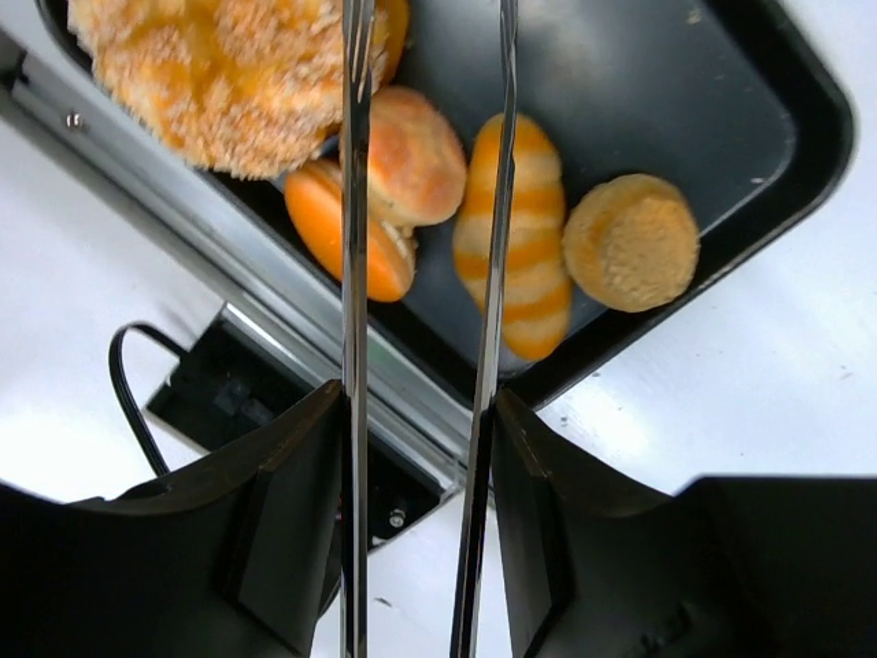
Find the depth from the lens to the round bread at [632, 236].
It's roughly 0.249m from the lens.
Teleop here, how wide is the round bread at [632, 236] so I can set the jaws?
The round bread at [632, 236]: about 0.061m.
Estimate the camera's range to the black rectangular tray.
The camera is 0.253m from the black rectangular tray.
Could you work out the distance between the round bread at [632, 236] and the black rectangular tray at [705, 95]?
0.078m
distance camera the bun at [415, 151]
About 0.240m from the camera.
